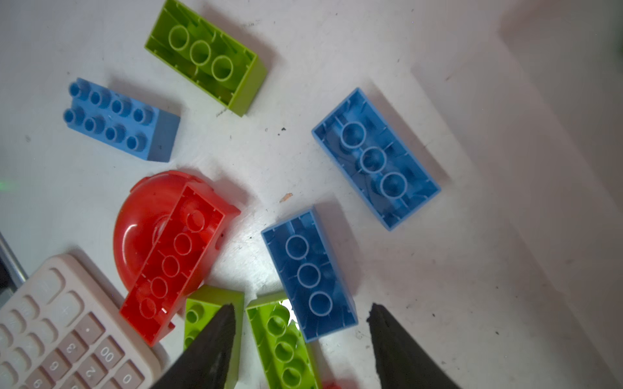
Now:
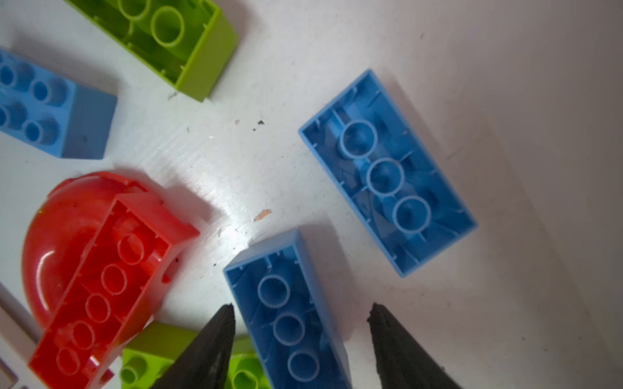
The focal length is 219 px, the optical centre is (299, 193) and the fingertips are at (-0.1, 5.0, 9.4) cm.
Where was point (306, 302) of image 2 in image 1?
[321, 257]
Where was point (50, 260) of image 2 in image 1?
[133, 235]
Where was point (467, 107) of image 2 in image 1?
[435, 108]
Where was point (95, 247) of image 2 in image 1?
[170, 220]
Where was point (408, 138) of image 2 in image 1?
[387, 132]
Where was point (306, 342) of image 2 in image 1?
[322, 285]
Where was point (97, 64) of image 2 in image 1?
[167, 95]
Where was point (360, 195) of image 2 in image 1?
[358, 176]
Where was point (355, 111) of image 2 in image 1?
[352, 116]
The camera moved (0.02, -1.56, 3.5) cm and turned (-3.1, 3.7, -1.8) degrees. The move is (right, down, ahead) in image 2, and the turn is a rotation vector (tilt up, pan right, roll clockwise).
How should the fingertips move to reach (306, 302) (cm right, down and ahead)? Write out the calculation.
In image 1: (321, 257)
Lens distortion: small
Corrected for the turn = (321, 257) rotated by (3.1, -3.7, 1.8) degrees = (305, 245)
Parallax in y = 245 - 302 = -57 px
Pixels from centre = 245 - 193 = 52 px
Depth = (focal length * move down - pixels from centre * move ahead) / parallax = (219 * (-1.56) - 52 * 3.5) / (-57) = (-341.64 - 182) / (-57) = -523.64 / (-57) = 9.2 cm
Right of the camera ~ 0.3 cm
Down from the camera ~ 4.3 cm
Offset = (right, down, depth) - fingertips = (0.3, 4.3, 9.2) - (-0.1, 5.0, 9.4) = (0.4, -0.7, -0.2) cm
Would the fingertips close on that exact spot? yes
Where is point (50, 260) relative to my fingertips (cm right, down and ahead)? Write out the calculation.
In image 1: (133, 235)
Lens distortion: small
Corrected for the turn = (133, 235) rotated by (3.1, -3.7, 1.8) degrees = (110, 219)
Parallax in x = 110 - 50 = 60 px
Pixels from centre = 110 - 299 = -189 px
Depth = (focal length * move right - pixels from centre * move ahead) / parallax = (219 * 0.02 - (-189) * 3.5) / 60 = (4.38 - (-661.5)) / 60 = 665.88 / 60 = 11.1 cm
Right of the camera ~ -12.7 cm
Down from the camera ~ 3.2 cm
Offset = (right, down, depth) - fingertips = (-12.7, 3.2, 11.1) - (-0.1, 5.0, 9.4) = (-12.6, -1.8, 1.7) cm
Would the fingertips close on that exact spot? no
